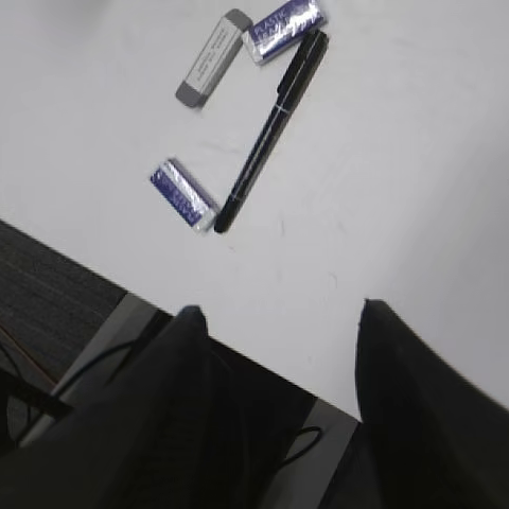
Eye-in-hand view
Operator: lateral/vertical alignment correction for the black pen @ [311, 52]
Round it.
Robot: I'd say 2 cm to the right and 4 cm up.
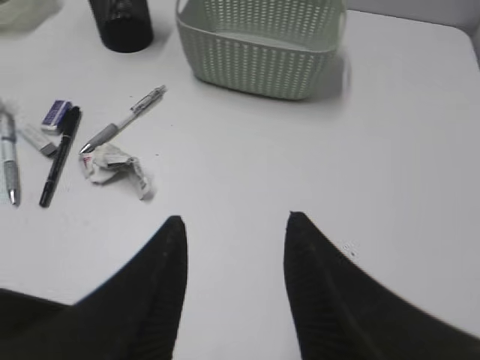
Operator: lateral/vertical alignment correction for the basket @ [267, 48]
Round it.
Robot: I'd say 4 cm to the right and 2 cm up.
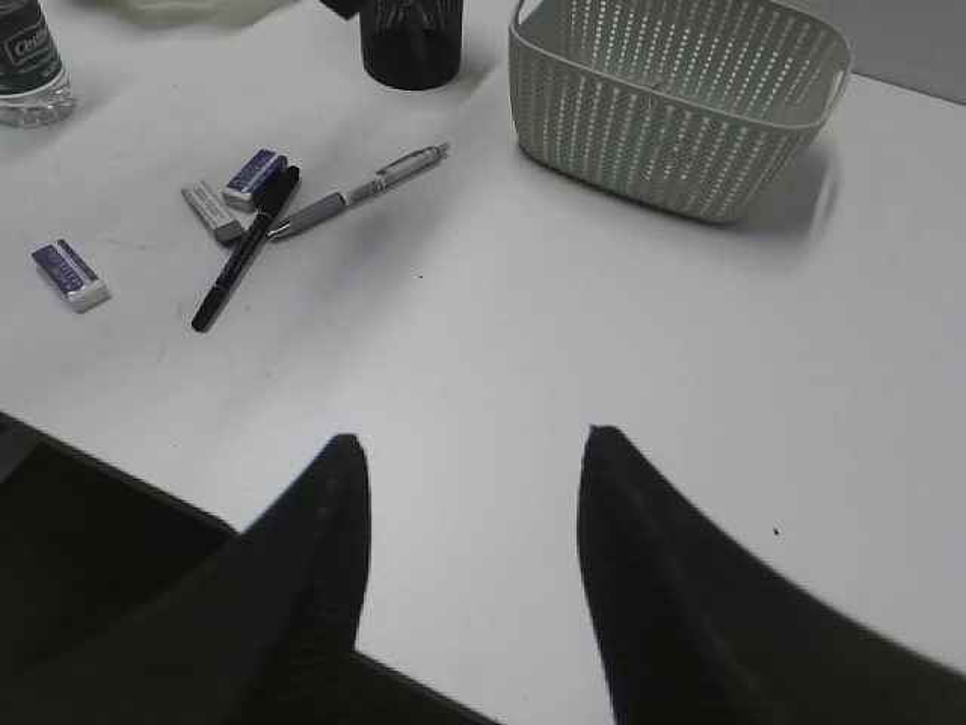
Operator: lateral/vertical alignment correction for the basket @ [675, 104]
Round it.
Robot: I'd say 12 cm to the right and 2 cm up.
